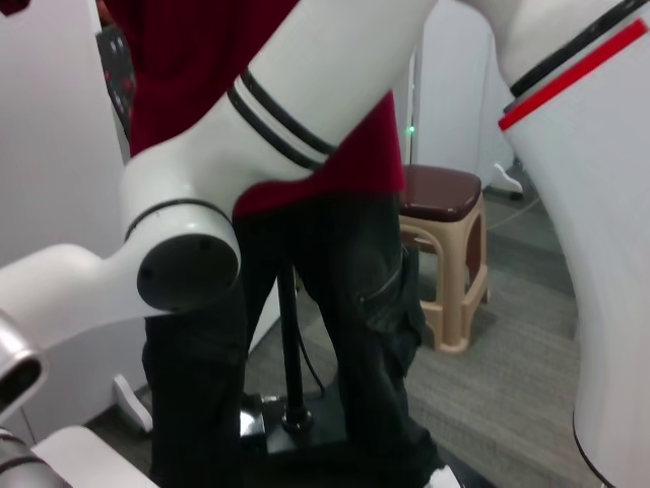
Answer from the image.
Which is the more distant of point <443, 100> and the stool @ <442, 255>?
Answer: point <443, 100>
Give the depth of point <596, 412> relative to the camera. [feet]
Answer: 1.2
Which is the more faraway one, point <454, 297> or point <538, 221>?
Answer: point <538, 221>
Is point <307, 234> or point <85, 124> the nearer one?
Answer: point <307, 234>
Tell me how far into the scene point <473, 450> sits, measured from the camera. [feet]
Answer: 5.0
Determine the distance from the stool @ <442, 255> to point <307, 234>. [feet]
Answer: 2.7
